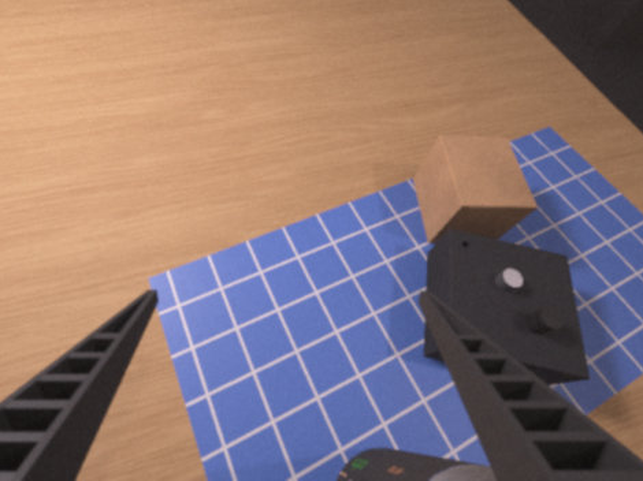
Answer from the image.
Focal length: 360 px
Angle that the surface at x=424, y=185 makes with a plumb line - 0°
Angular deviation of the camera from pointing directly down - 28°
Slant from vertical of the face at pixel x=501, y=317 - 90°
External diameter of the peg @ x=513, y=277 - 13 mm
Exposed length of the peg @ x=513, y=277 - 9 mm
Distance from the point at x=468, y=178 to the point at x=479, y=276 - 72 mm
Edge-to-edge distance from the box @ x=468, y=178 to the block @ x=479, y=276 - 9 mm
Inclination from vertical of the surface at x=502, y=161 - 90°
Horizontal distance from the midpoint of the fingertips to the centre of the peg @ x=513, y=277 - 158 mm
